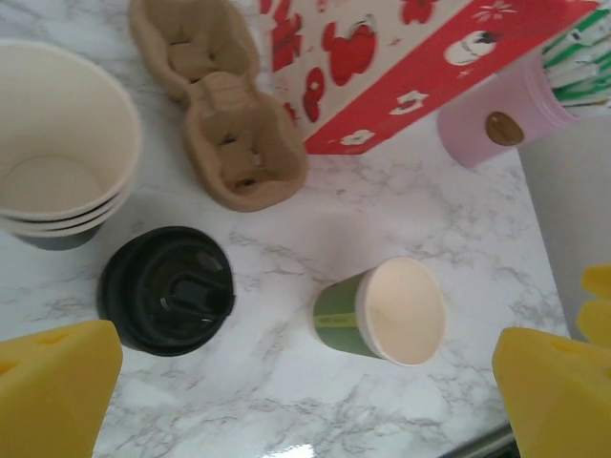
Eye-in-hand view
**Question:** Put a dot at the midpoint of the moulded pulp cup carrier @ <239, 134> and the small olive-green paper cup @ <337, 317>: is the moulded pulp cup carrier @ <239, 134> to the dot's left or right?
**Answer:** left

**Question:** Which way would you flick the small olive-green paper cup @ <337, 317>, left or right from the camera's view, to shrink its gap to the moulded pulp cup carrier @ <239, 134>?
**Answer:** left

